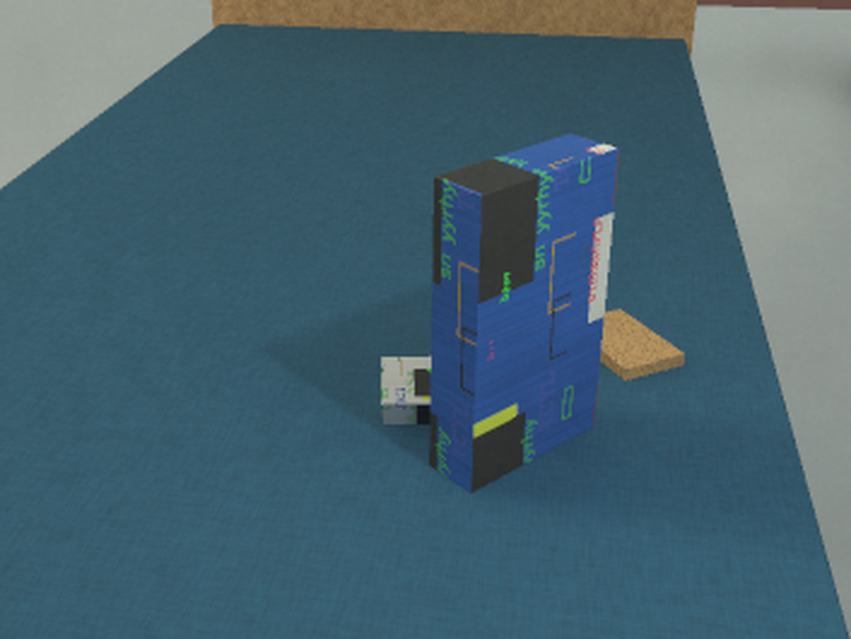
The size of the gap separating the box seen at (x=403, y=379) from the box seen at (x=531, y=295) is 2.4 centimetres.
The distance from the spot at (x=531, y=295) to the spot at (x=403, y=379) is 14.2 centimetres.
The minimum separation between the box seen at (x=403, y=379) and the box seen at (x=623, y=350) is 10.7 centimetres.
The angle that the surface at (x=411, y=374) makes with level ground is 0°.
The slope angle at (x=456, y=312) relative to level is 90°.
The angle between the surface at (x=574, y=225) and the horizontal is 90°.
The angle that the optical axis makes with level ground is 28°.
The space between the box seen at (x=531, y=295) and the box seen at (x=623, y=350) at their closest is 5.9 centimetres.
